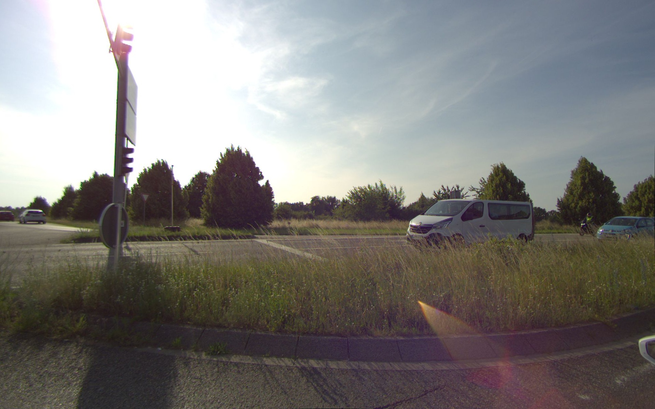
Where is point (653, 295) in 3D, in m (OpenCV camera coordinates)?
(5.28, 1.40, 5.49)

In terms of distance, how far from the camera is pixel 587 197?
44190mm

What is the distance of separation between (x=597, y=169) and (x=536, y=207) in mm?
42125

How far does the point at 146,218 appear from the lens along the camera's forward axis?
39021 mm

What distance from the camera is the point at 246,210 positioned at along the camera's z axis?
1231 inches

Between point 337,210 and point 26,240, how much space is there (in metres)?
45.6

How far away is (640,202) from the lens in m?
51.5

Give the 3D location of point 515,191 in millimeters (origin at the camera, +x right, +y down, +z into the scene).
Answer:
(21970, -1826, 39760)

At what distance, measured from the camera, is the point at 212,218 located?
105 ft

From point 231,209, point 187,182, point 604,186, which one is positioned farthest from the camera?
point 187,182

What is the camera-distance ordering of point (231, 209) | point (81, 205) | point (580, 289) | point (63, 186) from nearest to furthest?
point (580, 289), point (231, 209), point (81, 205), point (63, 186)

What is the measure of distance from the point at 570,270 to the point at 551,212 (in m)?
49.8

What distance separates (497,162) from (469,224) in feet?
109

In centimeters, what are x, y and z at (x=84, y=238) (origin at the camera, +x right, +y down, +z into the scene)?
(-884, 109, 1210)

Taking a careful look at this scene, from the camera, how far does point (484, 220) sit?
12086mm

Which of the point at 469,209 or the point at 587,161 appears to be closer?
the point at 469,209

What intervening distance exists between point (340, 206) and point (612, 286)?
5039 cm

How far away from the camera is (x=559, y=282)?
5.50 m

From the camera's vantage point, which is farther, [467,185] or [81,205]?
[467,185]

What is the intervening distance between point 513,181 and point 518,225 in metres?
30.0

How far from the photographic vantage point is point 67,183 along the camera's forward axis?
59.6 metres

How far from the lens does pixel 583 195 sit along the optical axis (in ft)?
147

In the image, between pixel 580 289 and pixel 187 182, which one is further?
pixel 187 182
